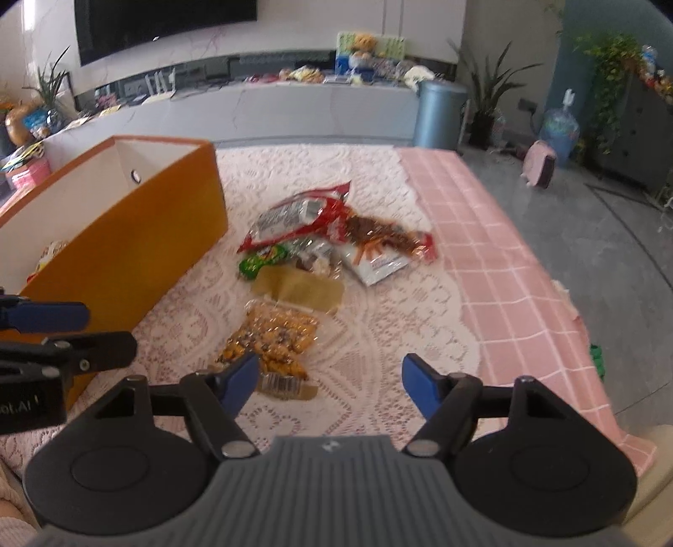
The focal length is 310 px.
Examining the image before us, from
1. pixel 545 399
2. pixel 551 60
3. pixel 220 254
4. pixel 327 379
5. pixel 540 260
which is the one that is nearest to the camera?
pixel 545 399

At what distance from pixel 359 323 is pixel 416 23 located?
1890 millimetres

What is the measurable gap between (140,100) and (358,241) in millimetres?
1887

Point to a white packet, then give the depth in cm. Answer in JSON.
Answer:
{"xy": [374, 261], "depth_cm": 31.6}

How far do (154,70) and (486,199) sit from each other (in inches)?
78.51

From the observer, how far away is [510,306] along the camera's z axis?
29.2cm

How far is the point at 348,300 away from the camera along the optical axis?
294mm

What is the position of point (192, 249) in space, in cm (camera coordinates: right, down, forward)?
(-14.6, -3.6, 31.1)

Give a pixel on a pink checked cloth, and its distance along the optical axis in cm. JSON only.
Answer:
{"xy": [496, 253], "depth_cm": 35.0}

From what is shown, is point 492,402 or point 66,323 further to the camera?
point 66,323

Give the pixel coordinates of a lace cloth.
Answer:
(370,337)

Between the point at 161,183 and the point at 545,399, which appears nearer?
the point at 545,399

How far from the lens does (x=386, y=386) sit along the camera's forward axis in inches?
9.27

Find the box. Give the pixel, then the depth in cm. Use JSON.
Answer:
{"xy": [126, 248], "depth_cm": 22.7}

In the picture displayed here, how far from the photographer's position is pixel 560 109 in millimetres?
1492

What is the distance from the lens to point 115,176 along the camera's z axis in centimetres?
36.3

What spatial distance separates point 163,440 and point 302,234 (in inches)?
10.01

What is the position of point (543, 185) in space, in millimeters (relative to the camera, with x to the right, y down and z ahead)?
(1105, -509, 1318)

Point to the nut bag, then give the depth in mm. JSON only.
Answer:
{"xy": [274, 337], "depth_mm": 236}

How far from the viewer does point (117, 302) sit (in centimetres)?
23.3

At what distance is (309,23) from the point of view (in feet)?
4.28

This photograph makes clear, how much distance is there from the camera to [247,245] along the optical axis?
31.4cm
